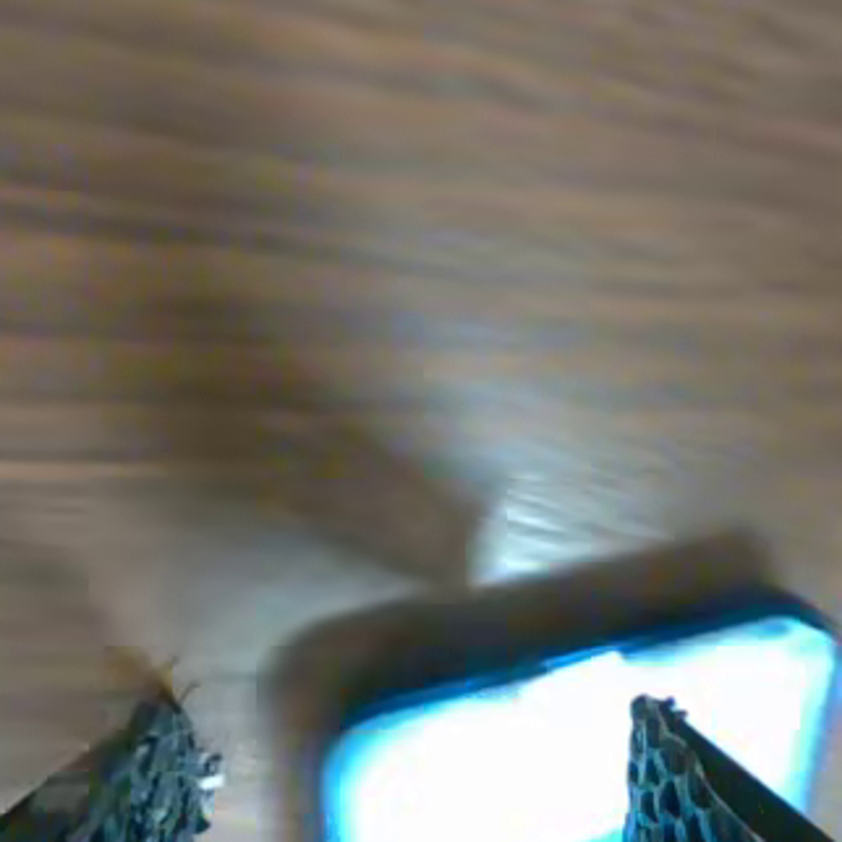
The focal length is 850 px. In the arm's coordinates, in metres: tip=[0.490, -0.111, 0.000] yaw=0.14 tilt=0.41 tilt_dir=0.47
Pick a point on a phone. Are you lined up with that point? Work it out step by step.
Phone: pixel (479, 770)
Spot straight below the gripper: (405, 729)
Gap right in the image ≈ 0.010 m
Gap up in the image ≈ -0.008 m
Image right, in the arm's axes = (cos(yaw), sin(yaw)) = (cos(0.14), sin(0.14)) = (0.990, 0.140)
Image up, in the arm's axes = (-sin(yaw), cos(yaw)) = (-0.140, 0.990)
Move = gap right × image right + gap up × image up = 0.010 × (0.990, 0.140) + (-0.008) × (-0.140, 0.990) = (0.011, -0.007) m
Target = tip + move = (0.490, -0.111) + (0.011, -0.007) = (0.501, -0.118) m
Length of the move = √(0.011² + (-0.007)²) = 0.013 m
Lined up (within 0.02 m)? 0.013 < 0.02, so yes
